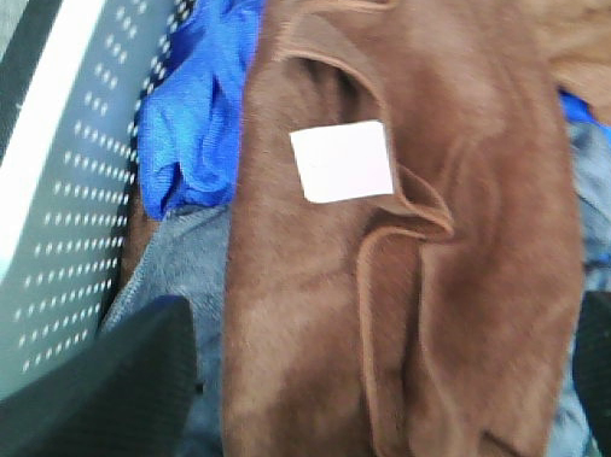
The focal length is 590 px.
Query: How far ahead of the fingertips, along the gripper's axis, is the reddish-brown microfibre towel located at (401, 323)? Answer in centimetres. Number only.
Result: 11.1
